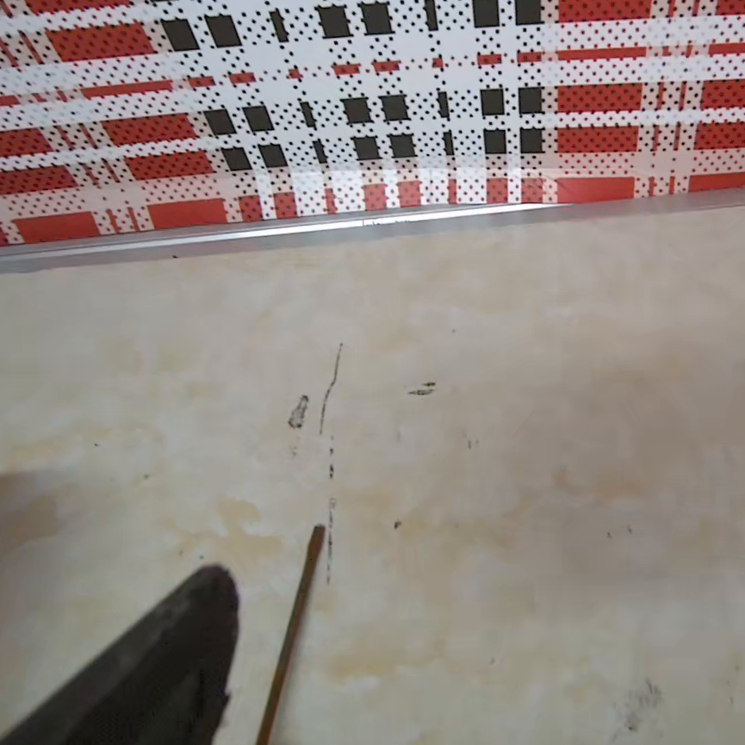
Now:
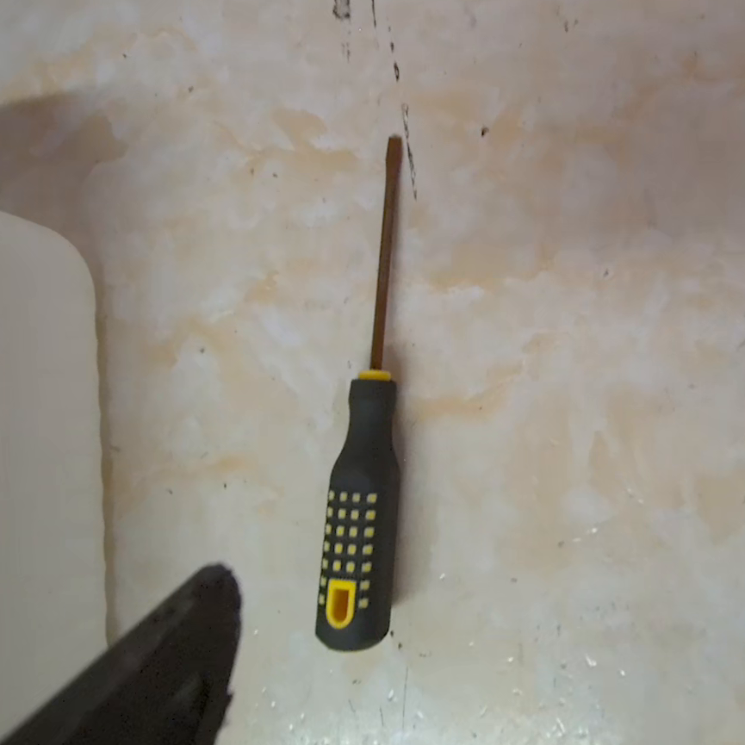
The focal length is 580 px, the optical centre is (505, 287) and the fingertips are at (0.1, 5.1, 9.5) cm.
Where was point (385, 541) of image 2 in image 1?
out of view
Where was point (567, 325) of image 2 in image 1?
[453, 718]
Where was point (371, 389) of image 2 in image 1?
out of view
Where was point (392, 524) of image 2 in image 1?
out of view
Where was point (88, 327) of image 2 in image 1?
out of view
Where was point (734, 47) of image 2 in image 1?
[592, 468]
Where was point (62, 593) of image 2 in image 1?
out of view
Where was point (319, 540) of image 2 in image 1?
out of view
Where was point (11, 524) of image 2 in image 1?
out of view
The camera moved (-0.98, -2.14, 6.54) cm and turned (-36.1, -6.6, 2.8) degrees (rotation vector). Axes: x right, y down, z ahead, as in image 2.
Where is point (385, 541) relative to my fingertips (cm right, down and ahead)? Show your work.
Same point in image 1: out of view, so can't triangulate
Depth by eye ≈ 22.3 cm
Right of the camera ≈ -4.6 cm
Down from the camera ≈ 9.1 cm
From the fingertips = (right, down, depth) - fingertips = (-4.6, 9.1, 22.3) - (0.1, 5.1, 9.5) = (-4.7, 4.0, 12.8) cm
Would the fingertips close on that exact spot? no
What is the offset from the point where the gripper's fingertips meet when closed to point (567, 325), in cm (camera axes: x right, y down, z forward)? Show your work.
Same point in image 1: (453, 718)
Lens distortion: small, but non-square pixels can throw off triangulation
Depth by eye ≈ 23.4 cm
Right of the camera = (x - centre x) · depth / focal length = (567 - 505) · 23.4 / 580 = 2.5 cm
Down from the camera = (y - centre y) · depth / focal length = (325 - 287) · 23.4 / 580 = 1.5 cm
From the fingertips = (right, down, depth) - fingertips = (2.5, 1.5, 23.4) - (0.1, 5.1, 9.5) = (2.4, -3.6, 13.9) cm
Would the fingertips close on that exact spot? no
